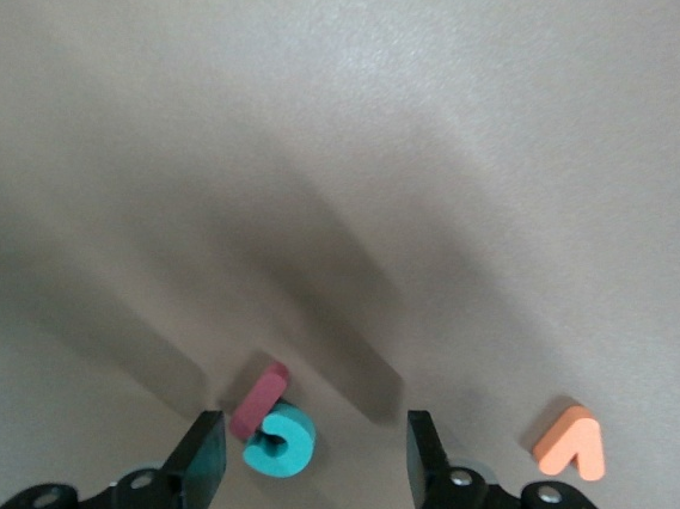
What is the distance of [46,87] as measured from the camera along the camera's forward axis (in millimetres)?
138

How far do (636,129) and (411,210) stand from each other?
7.1 centimetres

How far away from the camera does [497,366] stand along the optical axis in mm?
157

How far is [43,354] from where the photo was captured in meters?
0.160

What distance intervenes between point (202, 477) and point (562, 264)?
0.128m

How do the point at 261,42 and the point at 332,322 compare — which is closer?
the point at 261,42

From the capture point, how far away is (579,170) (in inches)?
5.52

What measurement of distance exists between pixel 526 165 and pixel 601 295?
0.051 meters

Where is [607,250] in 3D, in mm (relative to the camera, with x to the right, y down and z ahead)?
(85, -1, 146)

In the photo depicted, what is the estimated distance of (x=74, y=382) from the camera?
16.2 cm

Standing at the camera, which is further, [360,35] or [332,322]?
[332,322]

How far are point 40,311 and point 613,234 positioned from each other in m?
0.190

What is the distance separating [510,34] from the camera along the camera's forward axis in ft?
0.431

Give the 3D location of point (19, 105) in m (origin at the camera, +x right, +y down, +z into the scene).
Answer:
(-0.097, -0.045, 0.140)

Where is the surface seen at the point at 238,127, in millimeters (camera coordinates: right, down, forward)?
(-31, -38, 140)

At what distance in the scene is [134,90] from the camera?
13.8 centimetres

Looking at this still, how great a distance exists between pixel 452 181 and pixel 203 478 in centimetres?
11.5

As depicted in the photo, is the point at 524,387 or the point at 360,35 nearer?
the point at 360,35

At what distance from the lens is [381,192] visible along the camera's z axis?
0.471ft

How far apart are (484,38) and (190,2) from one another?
8.5 centimetres

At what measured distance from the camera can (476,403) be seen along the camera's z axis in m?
0.160
